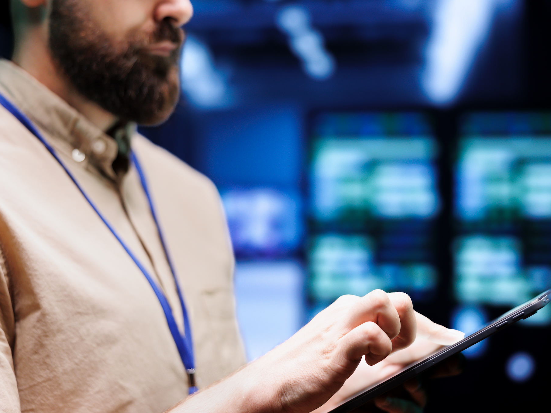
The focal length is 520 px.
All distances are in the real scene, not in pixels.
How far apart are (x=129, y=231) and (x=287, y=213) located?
2.01m

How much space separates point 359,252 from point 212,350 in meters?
1.52

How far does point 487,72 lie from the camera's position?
9.31ft

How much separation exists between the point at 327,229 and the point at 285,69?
118cm

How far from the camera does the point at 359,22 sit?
2744 millimetres

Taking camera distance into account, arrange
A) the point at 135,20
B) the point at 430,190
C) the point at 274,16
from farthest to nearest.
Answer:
the point at 274,16 > the point at 430,190 > the point at 135,20

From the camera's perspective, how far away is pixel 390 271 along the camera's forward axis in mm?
2298

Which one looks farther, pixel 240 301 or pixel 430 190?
pixel 240 301

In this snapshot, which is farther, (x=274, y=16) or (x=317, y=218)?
(x=274, y=16)

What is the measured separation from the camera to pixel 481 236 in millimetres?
2252

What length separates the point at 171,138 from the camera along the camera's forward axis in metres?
3.04

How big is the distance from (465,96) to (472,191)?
2.94 ft

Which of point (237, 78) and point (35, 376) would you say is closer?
point (35, 376)

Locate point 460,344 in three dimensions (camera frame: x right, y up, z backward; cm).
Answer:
(17, -13, -47)

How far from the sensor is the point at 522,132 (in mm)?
2257

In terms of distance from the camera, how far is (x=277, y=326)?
2829mm

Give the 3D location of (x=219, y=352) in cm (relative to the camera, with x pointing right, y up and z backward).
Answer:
(-10, -25, -90)

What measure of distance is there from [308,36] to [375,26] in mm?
369

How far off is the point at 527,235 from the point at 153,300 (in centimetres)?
195

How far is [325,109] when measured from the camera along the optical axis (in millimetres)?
2365

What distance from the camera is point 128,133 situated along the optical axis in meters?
0.93

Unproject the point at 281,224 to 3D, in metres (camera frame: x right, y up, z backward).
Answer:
(0.03, -0.10, -2.78)

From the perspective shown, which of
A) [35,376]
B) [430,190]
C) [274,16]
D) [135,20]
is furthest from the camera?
[274,16]
